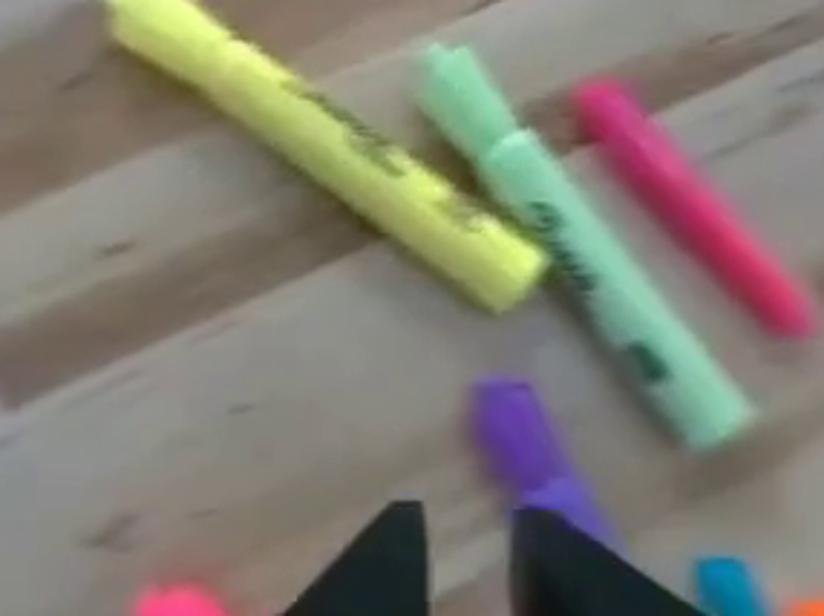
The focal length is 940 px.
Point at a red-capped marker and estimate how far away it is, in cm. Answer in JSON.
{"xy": [687, 200], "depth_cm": 24.3}
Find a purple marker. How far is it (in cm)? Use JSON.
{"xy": [514, 430], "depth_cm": 22.9}
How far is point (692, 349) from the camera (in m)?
0.23
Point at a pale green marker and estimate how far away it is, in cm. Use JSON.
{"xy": [681, 372], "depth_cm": 23.3}
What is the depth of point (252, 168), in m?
0.23
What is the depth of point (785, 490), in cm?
25.4
